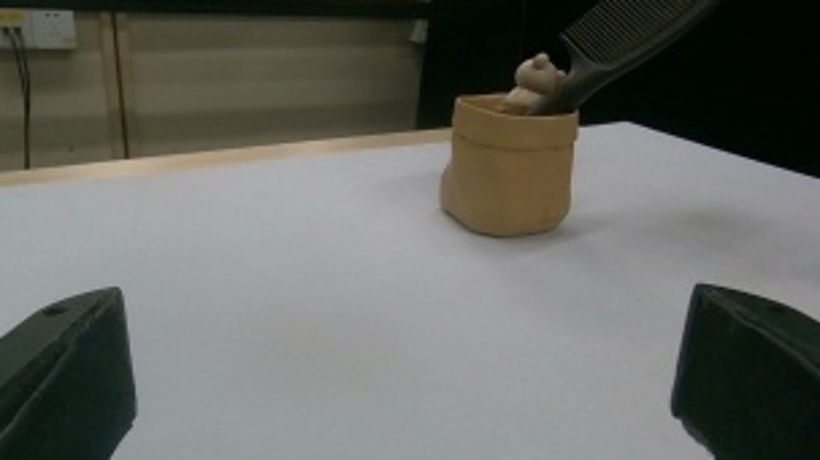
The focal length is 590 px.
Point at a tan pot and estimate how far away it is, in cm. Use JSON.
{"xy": [504, 185], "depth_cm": 35.5}
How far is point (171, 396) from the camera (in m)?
0.223
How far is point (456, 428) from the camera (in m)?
0.218
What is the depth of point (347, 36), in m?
1.606
